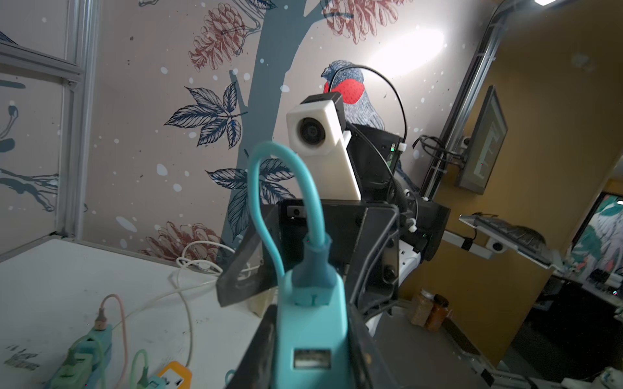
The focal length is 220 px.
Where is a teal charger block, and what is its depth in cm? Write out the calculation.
Location: (312, 358)
Endpoints: (277, 329), (347, 329)
Span in pixels = 347 - 277 = 70 px
Real span ~ 2.4 cm
Distance from the camera = focal length * real span / span in pixels = 220 * 2.4 / 70 = 7.5 cm
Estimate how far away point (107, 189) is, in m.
0.638
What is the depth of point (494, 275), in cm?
79.4
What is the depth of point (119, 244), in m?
0.682
